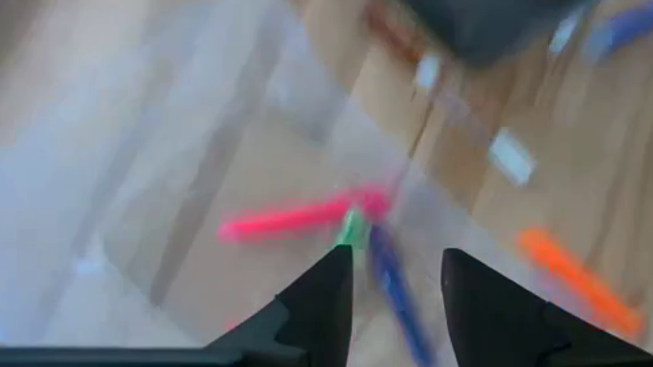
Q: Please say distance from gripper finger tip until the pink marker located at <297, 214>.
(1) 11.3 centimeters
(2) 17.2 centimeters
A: 1
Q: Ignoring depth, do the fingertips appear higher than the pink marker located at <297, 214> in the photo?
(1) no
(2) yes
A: 1
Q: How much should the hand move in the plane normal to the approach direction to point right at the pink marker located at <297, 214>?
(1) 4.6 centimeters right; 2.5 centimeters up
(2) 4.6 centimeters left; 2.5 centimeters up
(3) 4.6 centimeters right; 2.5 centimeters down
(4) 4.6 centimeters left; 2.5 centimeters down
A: 4
